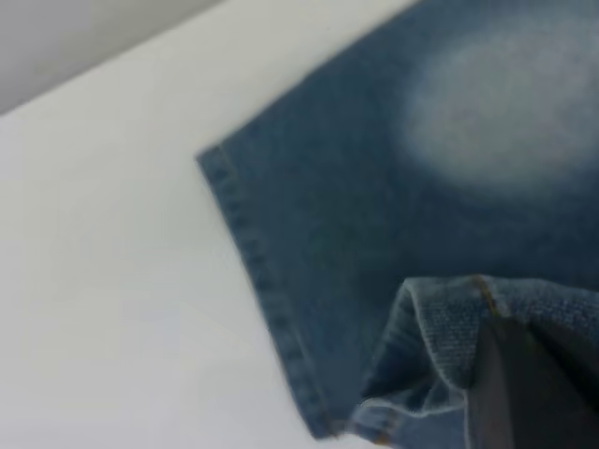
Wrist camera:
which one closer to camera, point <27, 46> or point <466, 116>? point <466, 116>
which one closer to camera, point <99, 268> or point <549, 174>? point <549, 174>
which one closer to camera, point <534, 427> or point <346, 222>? point <534, 427>
